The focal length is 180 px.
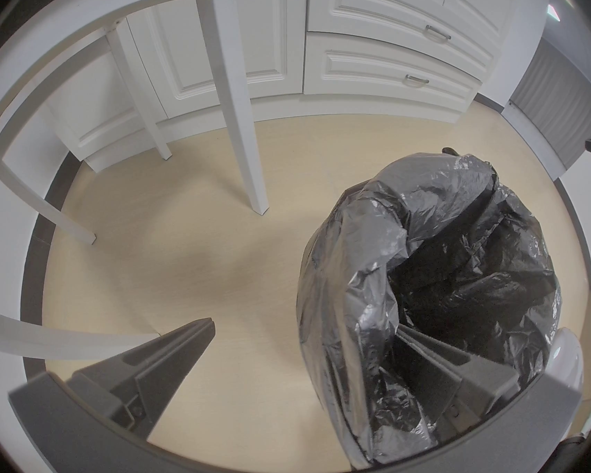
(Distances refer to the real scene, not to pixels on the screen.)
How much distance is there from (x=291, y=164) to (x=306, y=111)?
0.246 metres

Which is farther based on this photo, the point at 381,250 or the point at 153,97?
the point at 153,97

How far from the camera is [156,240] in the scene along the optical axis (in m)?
0.336

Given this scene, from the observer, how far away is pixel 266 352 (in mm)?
262

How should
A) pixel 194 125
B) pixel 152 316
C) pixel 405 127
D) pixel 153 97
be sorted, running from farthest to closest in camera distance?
pixel 405 127, pixel 194 125, pixel 153 97, pixel 152 316

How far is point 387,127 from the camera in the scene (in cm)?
52.7

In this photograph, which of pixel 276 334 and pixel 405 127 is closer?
pixel 276 334

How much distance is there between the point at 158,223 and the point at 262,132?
14.92 inches

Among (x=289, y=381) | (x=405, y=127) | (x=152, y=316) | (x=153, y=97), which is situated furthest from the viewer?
(x=405, y=127)

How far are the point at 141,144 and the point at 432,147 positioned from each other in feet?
3.266

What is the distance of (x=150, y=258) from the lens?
1.045 feet

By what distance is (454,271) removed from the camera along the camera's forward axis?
158 millimetres

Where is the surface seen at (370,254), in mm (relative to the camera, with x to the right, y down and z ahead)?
(30, 7, 68)

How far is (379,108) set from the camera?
21.04 inches

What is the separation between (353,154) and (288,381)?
1.746 feet

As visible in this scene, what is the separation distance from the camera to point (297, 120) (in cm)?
51.8

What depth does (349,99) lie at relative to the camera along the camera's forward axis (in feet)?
1.605

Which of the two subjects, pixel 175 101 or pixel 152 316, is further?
pixel 175 101

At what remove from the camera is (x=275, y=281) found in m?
0.312

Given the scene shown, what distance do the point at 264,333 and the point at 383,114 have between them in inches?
31.19

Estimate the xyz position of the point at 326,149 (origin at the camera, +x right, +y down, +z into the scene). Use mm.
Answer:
(84, -236, 458)

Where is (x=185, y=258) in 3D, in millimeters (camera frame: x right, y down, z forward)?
(-219, 43, 323)

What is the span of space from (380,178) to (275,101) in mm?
531
